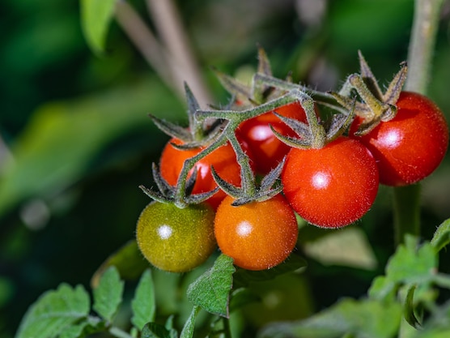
**Question:** i need the depth for the red tomato at [331, 182]
Report lengths in inches.
**Answer:** 10.9

**Question:** What's the camera depth reading for the small green leaflet at [214, 287]? Report lengths in inches.
**Answer:** 10.5

**Question:** Give me the range from the camera to the tomato calyx at [371, 96]. Report lengths in inches.
**Answer:** 11.2

**Question:** Tell me the distance from the viewpoint to the tomato at [408, 141]. Report lengths in inches.
**Answer:** 11.3

